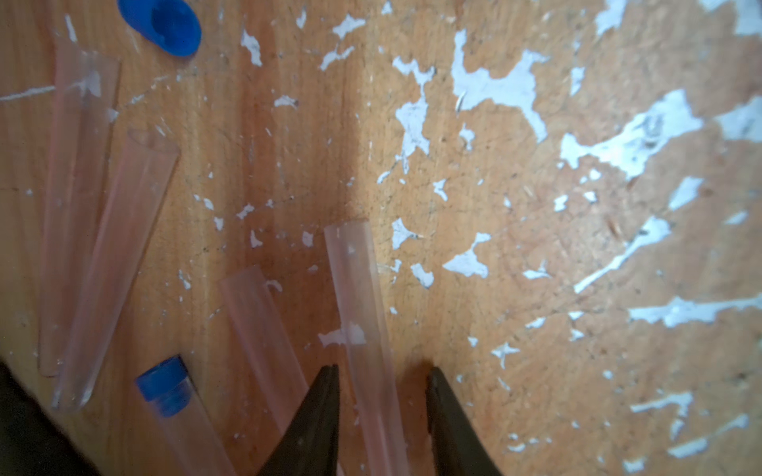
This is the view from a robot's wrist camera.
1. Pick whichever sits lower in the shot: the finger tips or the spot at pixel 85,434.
the spot at pixel 85,434
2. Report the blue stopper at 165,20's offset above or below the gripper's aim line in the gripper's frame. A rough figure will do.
4 in up
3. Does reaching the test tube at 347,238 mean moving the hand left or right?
left
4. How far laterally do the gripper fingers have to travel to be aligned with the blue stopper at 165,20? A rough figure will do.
3 in left
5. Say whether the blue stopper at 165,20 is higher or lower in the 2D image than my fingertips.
higher
